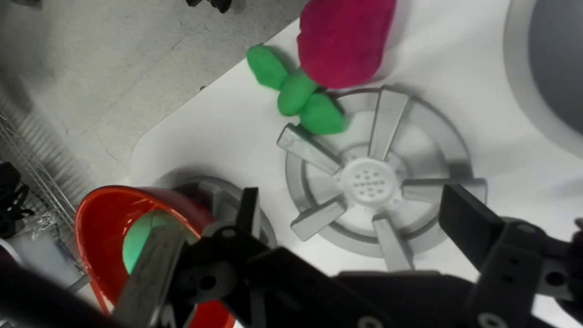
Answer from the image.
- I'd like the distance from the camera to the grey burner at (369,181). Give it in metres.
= 0.241
